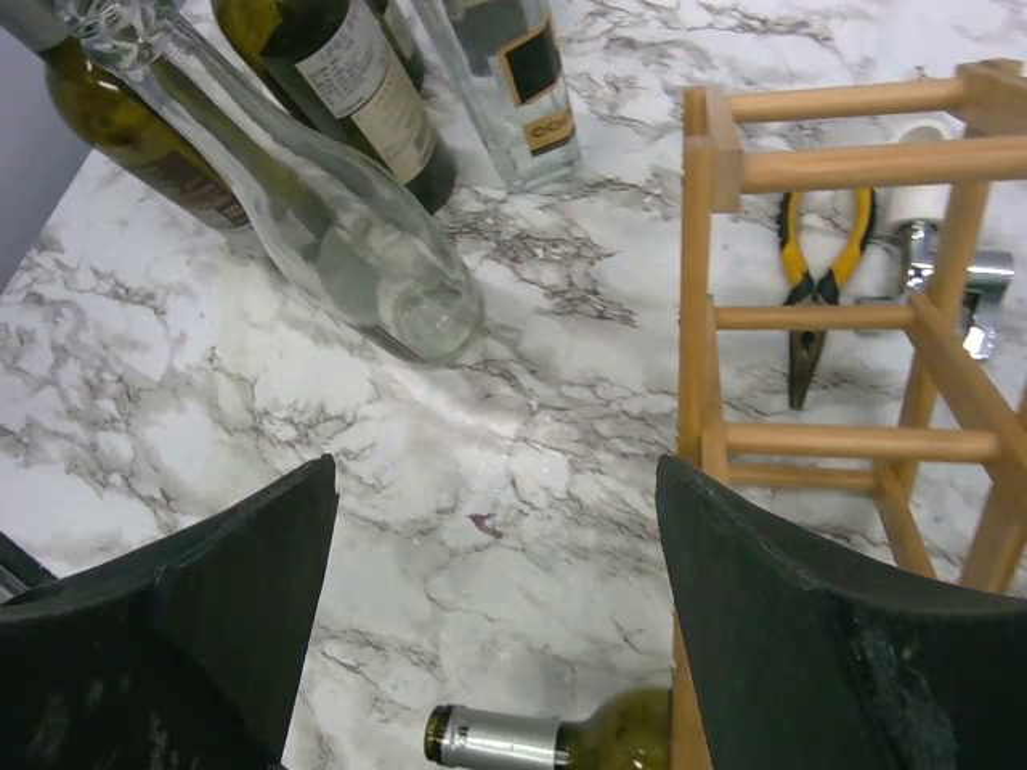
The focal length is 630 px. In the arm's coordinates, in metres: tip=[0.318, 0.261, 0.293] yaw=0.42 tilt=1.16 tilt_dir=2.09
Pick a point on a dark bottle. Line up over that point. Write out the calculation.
Dark bottle: pixel (93, 103)
Where the gripper would land: (609, 534)
Gap right in the picture ≈ -0.238 m
Gap up in the picture ≈ 0.216 m
Picture right, in the arm's axes = (cos(yaw), sin(yaw)) = (cos(0.42), sin(0.42)) = (0.913, 0.408)
Picture up, in the arm's axes = (-sin(yaw), cos(yaw)) = (-0.408, 0.913)
Move = gap right × picture right + gap up × picture up = -0.238 × (0.913, 0.408) + 0.216 × (-0.408, 0.913) = (-0.305, 0.100) m
Target = tip + move = (0.318, 0.261) + (-0.305, 0.100) = (0.013, 0.361) m
Length of the move = √((-0.305)² + 0.100²) = 0.321 m
Lined up before moving (within 0.02 m)? 0.321 ≥ 0.02, so no
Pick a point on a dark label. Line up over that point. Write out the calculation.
Dark label: pixel (530, 60)
Where the gripper would land: (609, 534)
Gap right in the picture ≈ -0.017 m
Gap up in the picture ≈ 0.254 m
Picture right, in the arm's axes = (cos(yaw), sin(yaw)) = (cos(0.42), sin(0.42)) = (0.913, 0.408)
Picture up, in the arm's axes = (-sin(yaw), cos(yaw)) = (-0.408, 0.913)
Move = gap right × picture right + gap up × picture up = -0.017 × (0.913, 0.408) + 0.254 × (-0.408, 0.913) = (-0.119, 0.225) m
Target = tip + move = (0.318, 0.261) + (-0.119, 0.225) = (0.199, 0.486) m
Length of the move = √((-0.119)² + 0.225²) = 0.255 m
Lined up before moving (within 0.02 m)? 0.255 ≥ 0.02, so no
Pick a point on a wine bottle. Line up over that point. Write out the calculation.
Wine bottle: pixel (323, 55)
Where the gripper would land: (609, 534)
Gap right in the picture ≈ -0.119 m
Gap up in the picture ≈ 0.239 m
Picture right, in the arm's axes = (cos(yaw), sin(yaw)) = (cos(0.42), sin(0.42)) = (0.913, 0.408)
Picture up, in the arm's axes = (-sin(yaw), cos(yaw)) = (-0.408, 0.913)
Move = gap right × picture right + gap up × picture up = -0.119 × (0.913, 0.408) + 0.239 × (-0.408, 0.913) = (-0.206, 0.170) m
Target = tip + move = (0.318, 0.261) + (-0.206, 0.170) = (0.112, 0.431) m
Length of the move = √((-0.206)² + 0.170²) = 0.267 m
Lined up before moving (within 0.02 m)? 0.267 ≥ 0.02, so no
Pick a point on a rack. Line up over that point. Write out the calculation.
Rack: pixel (986, 95)
Where the gripper would land: (609, 534)
Gap right in the picture ≈ 0.167 m
Gap up in the picture ≈ 0.147 m
Picture right, in the arm's axes = (cos(yaw), sin(yaw)) = (cos(0.42), sin(0.42)) = (0.913, 0.408)
Picture up, in the arm's axes = (-sin(yaw), cos(yaw)) = (-0.408, 0.913)
Move = gap right × picture right + gap up × picture up = 0.167 × (0.913, 0.408) + 0.147 × (-0.408, 0.913) = (0.092, 0.202) m
Target = tip + move = (0.318, 0.261) + (0.092, 0.202) = (0.410, 0.463) m
Length of the move = √(0.092² + 0.202²) = 0.222 m
Lined up before moving (within 0.02 m)? 0.222 ≥ 0.02, so no
